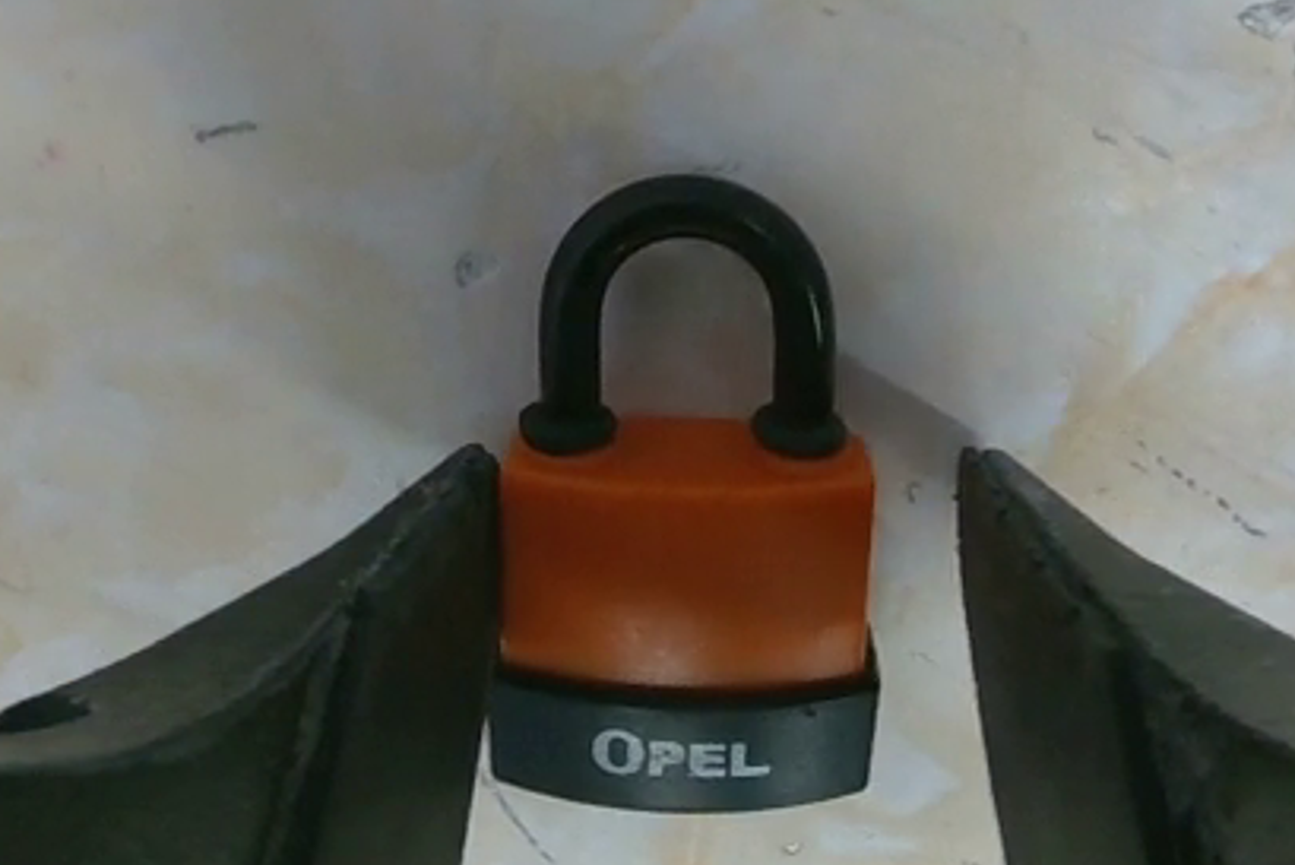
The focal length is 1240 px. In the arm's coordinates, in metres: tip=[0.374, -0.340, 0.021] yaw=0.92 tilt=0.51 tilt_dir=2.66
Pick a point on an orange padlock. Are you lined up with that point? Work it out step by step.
Orange padlock: pixel (688, 647)
Spot straight below the gripper: (736, 484)
Offset right in the image ≈ -0.003 m
Offset up in the image ≈ -0.008 m
Image right, in the arm's axes = (cos(yaw), sin(yaw)) = (cos(0.92), sin(0.92)) = (0.606, 0.796)
Image up, in the arm's axes = (-sin(yaw), cos(yaw)) = (-0.796, 0.606)
Move = offset right * image right + offset up * image up = -0.003 * (0.606, 0.796) + (-0.008) * (-0.796, 0.606) = (0.005, -0.007) m
Target = tip + move = (0.374, -0.340) + (0.005, -0.007) = (0.379, -0.347) m
Distance to move = sqrt(0.005^2 + (-0.007)^2) = 0.009 m
Lined up (within 0.02 m)? 0.009 < 0.02, so yes
